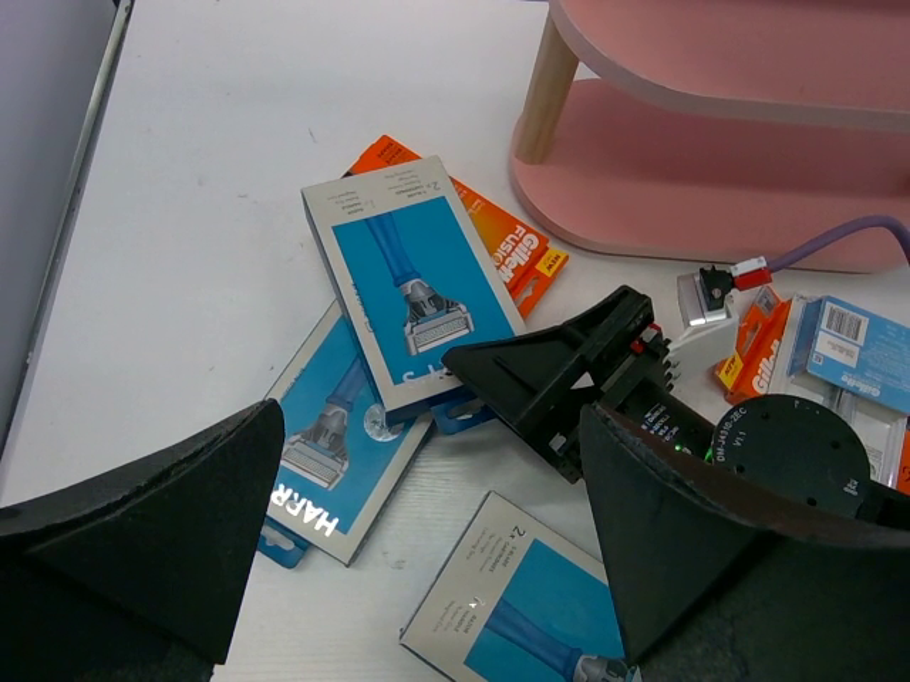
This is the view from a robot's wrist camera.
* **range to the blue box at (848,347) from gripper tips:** 40 centimeters.
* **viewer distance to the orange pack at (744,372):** 43 centimeters.
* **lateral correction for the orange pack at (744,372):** Right.
